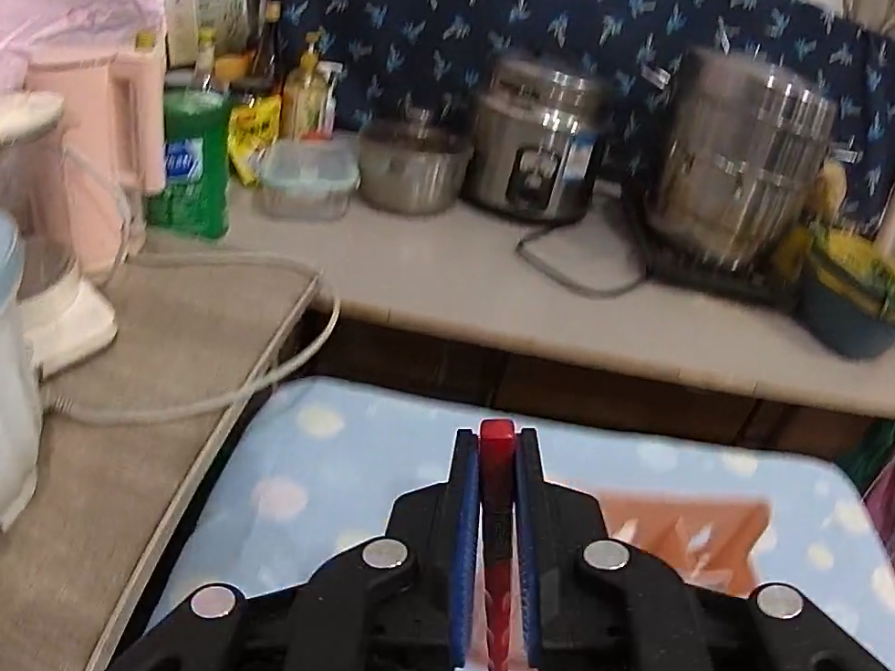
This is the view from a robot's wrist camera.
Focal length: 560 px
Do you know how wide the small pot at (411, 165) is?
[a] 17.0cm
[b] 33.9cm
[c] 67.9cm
a
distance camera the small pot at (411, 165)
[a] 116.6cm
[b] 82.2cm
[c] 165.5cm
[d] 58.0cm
b
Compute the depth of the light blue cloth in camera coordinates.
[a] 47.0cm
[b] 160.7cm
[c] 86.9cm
a
